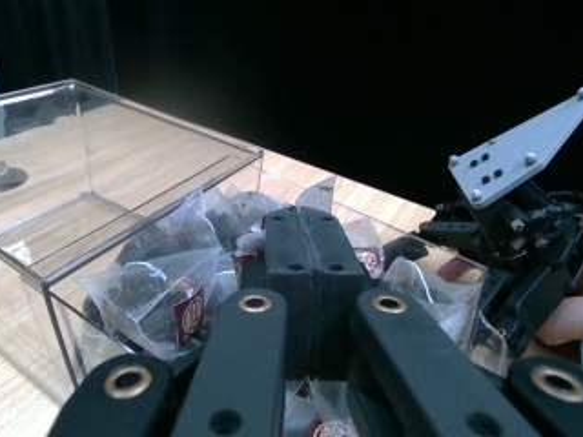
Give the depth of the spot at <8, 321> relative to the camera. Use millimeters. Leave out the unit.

183

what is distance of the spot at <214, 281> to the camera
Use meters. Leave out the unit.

0.168

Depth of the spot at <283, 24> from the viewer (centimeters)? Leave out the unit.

91.6

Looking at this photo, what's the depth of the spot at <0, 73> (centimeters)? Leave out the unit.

161.1

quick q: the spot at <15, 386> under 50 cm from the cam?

Yes

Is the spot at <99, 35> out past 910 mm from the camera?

Yes

